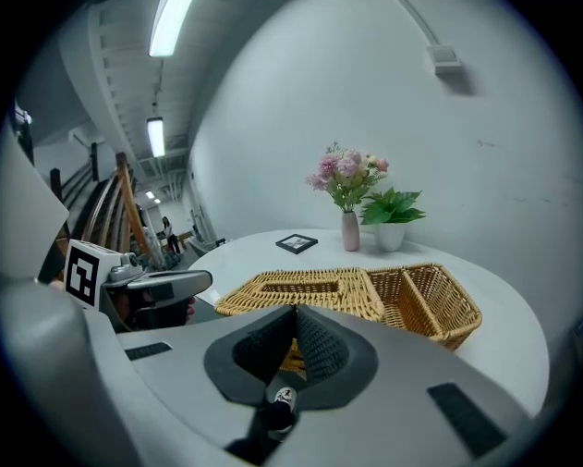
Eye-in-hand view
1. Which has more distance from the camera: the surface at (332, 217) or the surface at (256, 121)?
surface at (256, 121)
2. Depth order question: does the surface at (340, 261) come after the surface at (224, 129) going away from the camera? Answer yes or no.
no
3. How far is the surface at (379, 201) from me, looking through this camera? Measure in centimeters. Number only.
37.5
